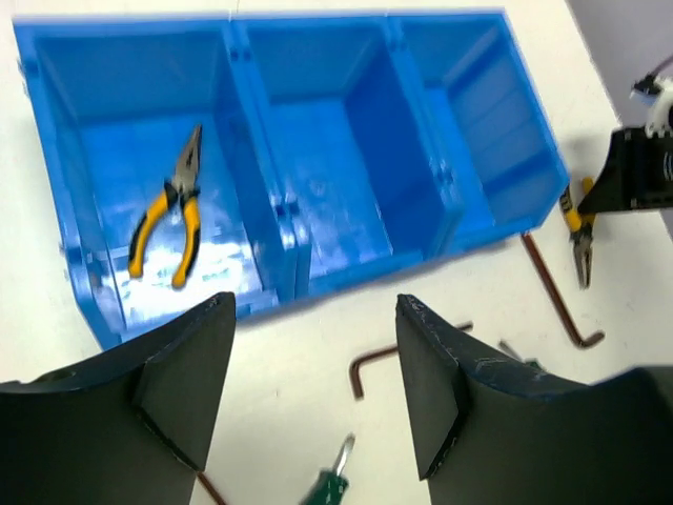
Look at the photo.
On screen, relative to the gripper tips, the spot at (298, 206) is higher.
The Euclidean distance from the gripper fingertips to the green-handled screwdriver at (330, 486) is 291 millimeters.
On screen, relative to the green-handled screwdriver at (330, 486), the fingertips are higher.
